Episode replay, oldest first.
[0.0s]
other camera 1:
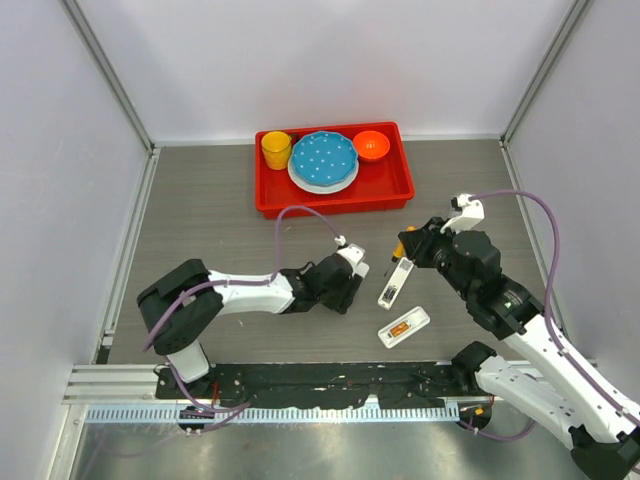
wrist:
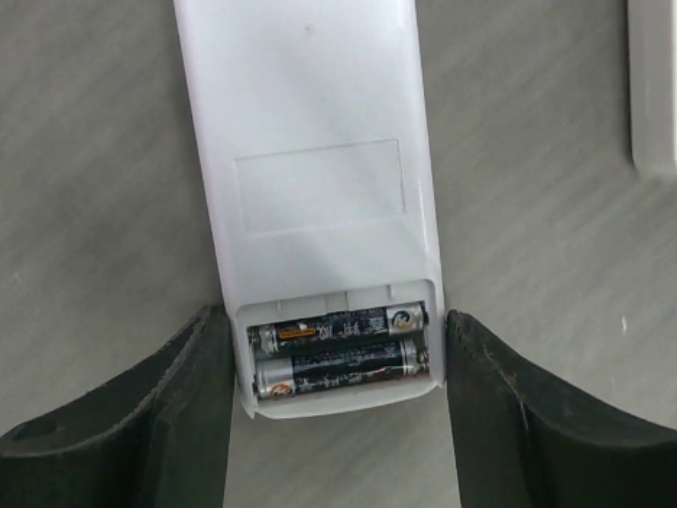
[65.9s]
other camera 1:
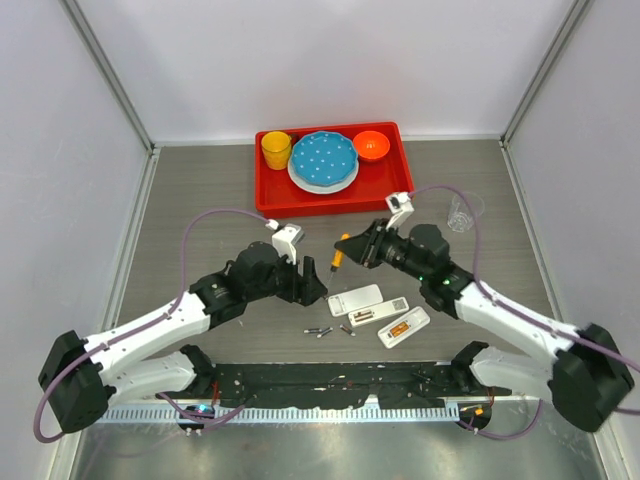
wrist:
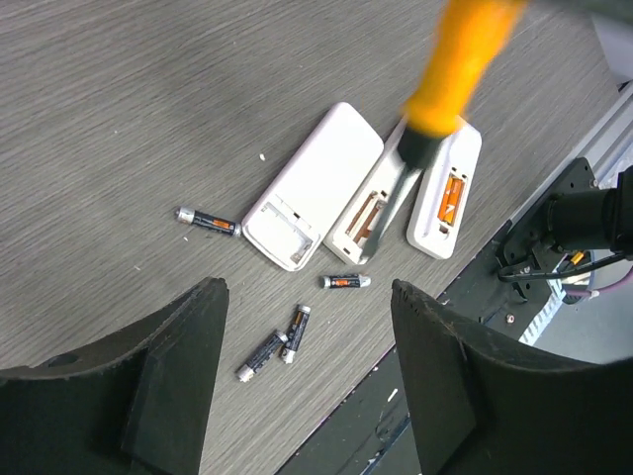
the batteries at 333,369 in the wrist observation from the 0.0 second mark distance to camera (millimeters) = 139
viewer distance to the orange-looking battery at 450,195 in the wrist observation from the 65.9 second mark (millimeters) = 343
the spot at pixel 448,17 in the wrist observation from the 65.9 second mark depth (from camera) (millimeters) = 101
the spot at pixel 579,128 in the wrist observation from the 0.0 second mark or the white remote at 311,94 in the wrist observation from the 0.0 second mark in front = white remote at 311,94 in the wrist observation from the 0.0 second mark
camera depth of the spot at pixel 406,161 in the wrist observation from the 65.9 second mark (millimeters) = 126
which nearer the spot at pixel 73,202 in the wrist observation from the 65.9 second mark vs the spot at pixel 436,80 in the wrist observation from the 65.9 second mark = spot at pixel 436,80 in the wrist observation from the 65.9 second mark
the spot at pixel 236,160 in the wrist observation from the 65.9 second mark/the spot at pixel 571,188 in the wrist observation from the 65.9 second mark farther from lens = spot at pixel 571,188 in the wrist observation from the 65.9 second mark
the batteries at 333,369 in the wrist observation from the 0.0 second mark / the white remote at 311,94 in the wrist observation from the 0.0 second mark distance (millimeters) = 65
